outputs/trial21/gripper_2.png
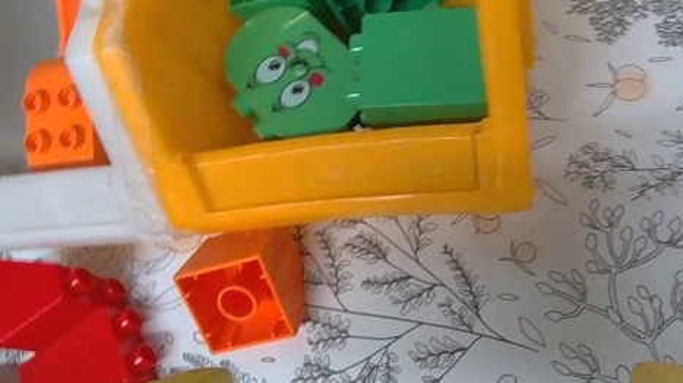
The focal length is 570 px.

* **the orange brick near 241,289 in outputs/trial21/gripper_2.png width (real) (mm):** 39
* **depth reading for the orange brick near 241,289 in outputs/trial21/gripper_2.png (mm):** 185
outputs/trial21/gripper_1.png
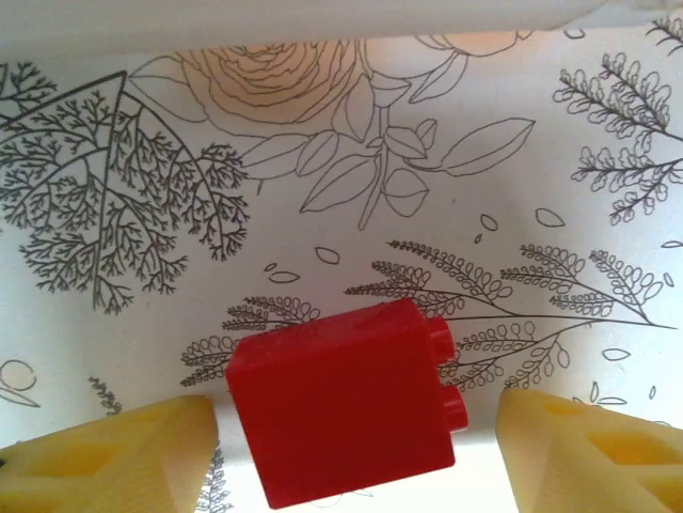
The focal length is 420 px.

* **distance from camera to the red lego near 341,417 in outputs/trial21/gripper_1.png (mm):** 77
